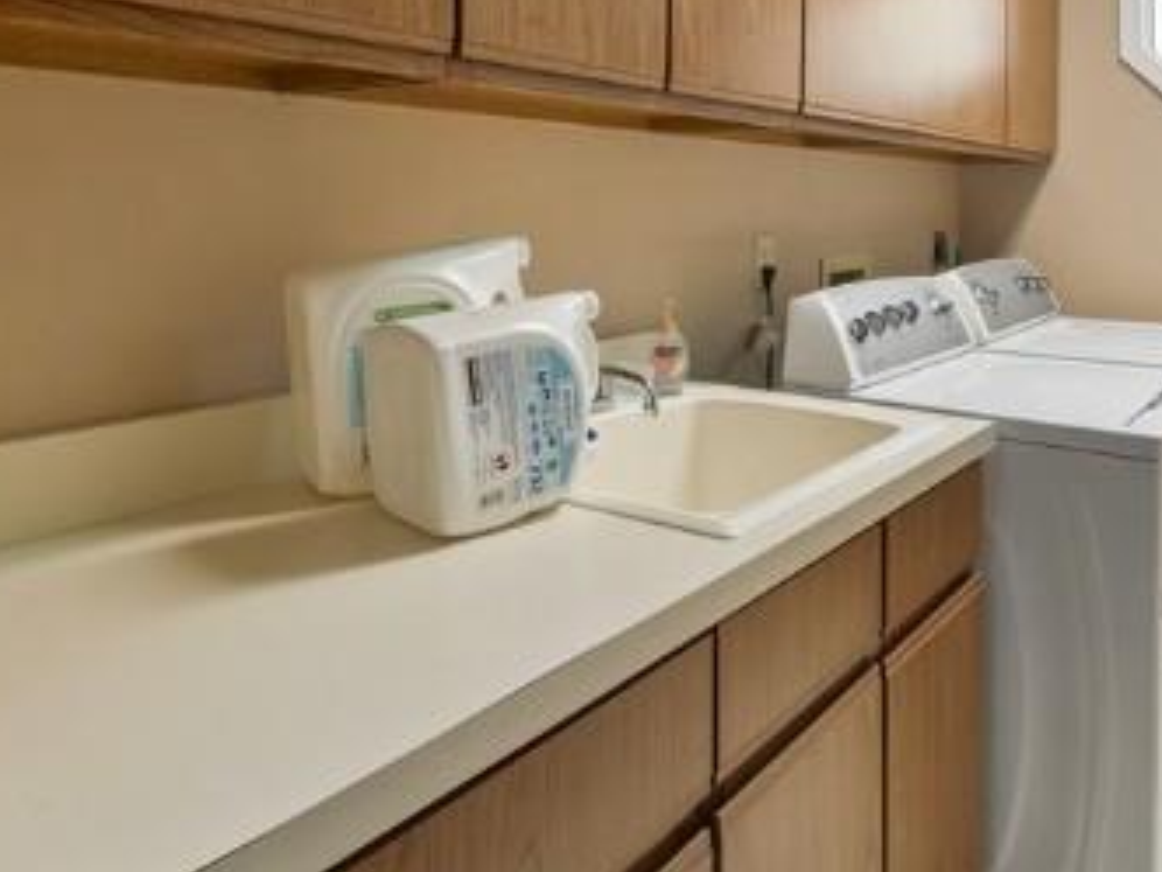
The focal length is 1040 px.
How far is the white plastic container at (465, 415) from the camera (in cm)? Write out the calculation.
Opposite edges: (480, 309), (478, 535)
True span ~ 24.7 cm
Span in the image = sqrt((480 - 478)**2 + (535 - 309)**2) = 226 px
Distance from the camera = focal length * true span / span in the image = 1040 * 24.7 / 226 = 113.7 cm
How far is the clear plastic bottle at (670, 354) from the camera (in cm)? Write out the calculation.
Opposite edges: (665, 301), (675, 395)
True span ~ 16.4 cm
Span in the image = sqrt((675 - 665)**2 + (395 - 301)**2) = 95 px
Distance from the camera = focal length * true span / span in the image = 1040 * 16.4 / 95 = 179.5 cm
